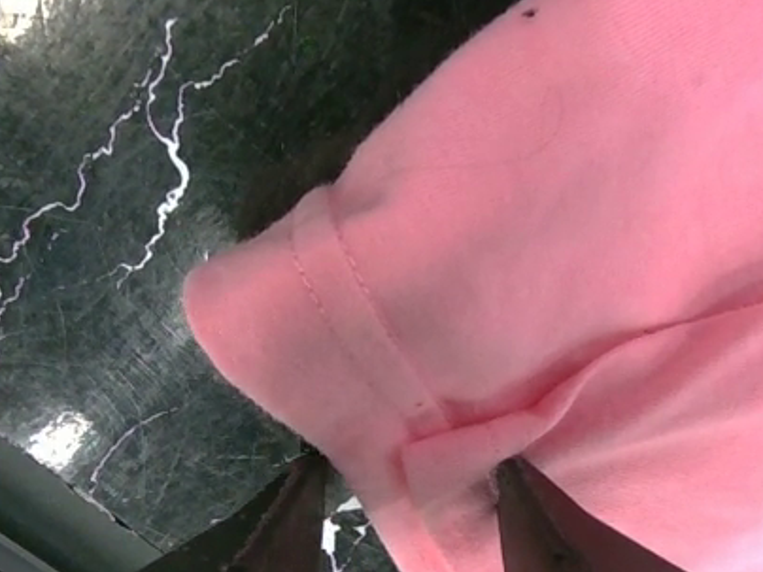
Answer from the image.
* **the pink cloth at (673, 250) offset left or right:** 4.4 cm to the right.
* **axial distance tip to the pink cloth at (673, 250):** 1.2 cm.
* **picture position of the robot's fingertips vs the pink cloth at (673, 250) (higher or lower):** Lower.
